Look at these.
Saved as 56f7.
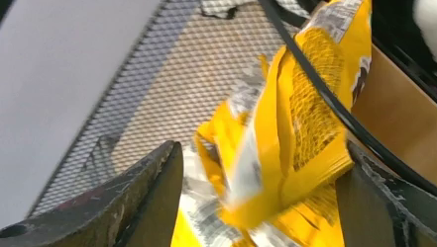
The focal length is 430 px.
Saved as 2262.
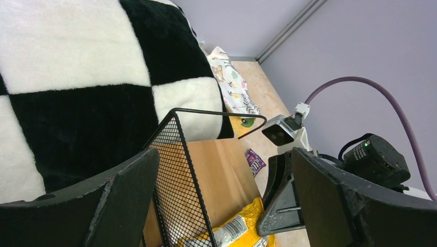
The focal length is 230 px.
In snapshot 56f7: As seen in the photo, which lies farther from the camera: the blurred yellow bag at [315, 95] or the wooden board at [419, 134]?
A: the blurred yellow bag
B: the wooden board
B

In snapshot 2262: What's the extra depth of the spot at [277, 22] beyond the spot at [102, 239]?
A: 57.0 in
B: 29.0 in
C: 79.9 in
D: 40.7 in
B

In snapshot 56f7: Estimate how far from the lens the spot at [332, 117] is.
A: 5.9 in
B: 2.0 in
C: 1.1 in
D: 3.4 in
A

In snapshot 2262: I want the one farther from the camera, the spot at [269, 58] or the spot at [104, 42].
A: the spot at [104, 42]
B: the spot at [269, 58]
B

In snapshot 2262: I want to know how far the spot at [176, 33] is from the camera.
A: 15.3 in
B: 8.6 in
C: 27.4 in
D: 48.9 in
A

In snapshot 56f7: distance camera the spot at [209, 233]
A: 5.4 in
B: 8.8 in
B

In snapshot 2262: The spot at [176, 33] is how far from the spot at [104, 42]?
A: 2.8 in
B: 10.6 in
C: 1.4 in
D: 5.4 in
D

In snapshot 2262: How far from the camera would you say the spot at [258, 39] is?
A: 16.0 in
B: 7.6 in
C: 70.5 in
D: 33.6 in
D

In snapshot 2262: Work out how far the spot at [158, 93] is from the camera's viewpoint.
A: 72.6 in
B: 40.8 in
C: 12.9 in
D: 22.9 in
C

